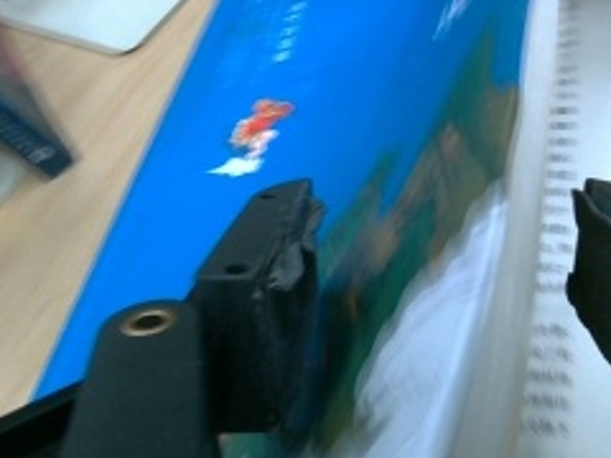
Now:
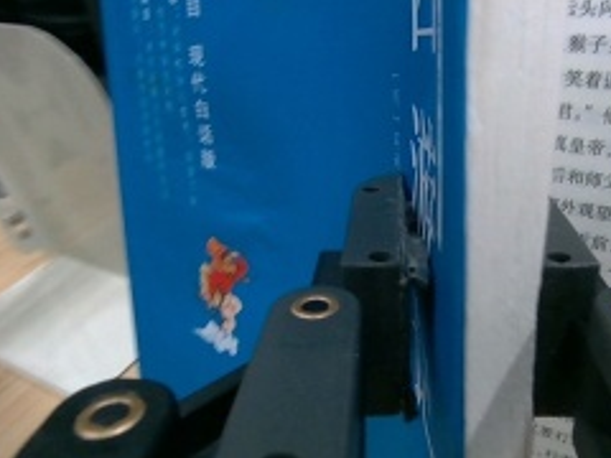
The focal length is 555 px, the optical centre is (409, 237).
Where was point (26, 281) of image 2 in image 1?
out of view
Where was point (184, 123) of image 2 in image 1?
out of view
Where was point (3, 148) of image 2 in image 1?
out of view
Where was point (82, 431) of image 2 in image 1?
on the gripper
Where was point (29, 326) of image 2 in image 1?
out of view
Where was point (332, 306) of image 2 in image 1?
on the gripper
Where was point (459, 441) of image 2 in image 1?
moved
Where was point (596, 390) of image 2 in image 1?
on the gripper
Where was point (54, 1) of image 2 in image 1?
out of view
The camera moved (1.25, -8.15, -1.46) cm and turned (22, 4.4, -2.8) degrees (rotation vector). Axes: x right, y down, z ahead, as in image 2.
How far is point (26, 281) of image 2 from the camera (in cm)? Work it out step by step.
Match in image 1: out of view, so can't triangulate
Estimated depth ≈ 38.1 cm
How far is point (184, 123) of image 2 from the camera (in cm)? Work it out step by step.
Match in image 1: out of view, so can't triangulate
Estimated depth ≈ 18.6 cm
